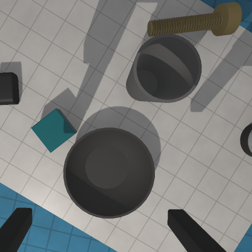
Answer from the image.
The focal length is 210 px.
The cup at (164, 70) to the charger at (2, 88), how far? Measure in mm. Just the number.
203
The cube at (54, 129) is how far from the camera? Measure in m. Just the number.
0.247
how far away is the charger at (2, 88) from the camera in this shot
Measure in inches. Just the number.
9.7
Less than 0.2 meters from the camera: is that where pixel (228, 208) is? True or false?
false
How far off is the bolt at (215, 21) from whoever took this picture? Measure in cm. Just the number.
29.1
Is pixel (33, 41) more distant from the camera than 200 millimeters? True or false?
true
